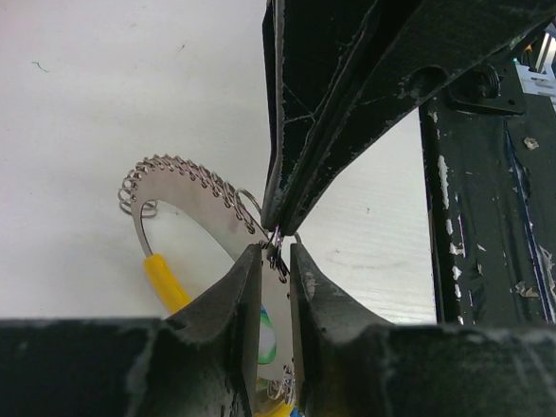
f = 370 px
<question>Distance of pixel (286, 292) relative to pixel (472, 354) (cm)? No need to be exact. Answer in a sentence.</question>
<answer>Taking depth into account, pixel (472, 354) and pixel (286, 292) are 11cm apart.</answer>
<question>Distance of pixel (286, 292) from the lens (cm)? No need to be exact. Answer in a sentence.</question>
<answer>The distance from the camera to pixel (286, 292) is 14cm.</answer>
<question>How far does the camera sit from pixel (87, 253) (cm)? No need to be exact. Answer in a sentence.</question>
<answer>Seen from the camera, pixel (87, 253) lies at a depth of 22cm.</answer>
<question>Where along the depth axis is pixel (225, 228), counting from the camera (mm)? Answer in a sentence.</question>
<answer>Pixel (225, 228) sits 163mm from the camera.</answer>
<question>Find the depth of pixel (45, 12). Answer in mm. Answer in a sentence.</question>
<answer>The range from the camera to pixel (45, 12) is 313mm.</answer>
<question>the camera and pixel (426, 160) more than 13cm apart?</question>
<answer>Yes</answer>
